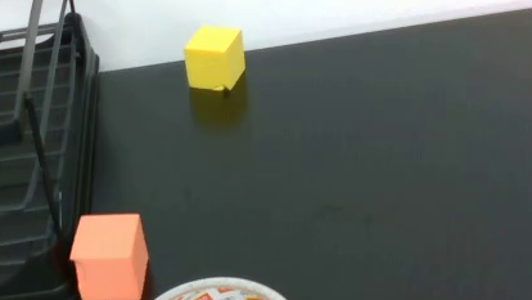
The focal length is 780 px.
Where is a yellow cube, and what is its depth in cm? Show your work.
Location: (213, 53)
Opposite edges: (215, 27), (215, 89)
Apparent span = 89 − 27 = 62 px
Physical span ≈ 5.0 cm
Distance from the camera = focal length × physical span / apparent span = 780 × 5.0 / 62 = 62.9 cm
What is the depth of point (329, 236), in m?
0.482
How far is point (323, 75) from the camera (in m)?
0.617
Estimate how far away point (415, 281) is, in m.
0.447
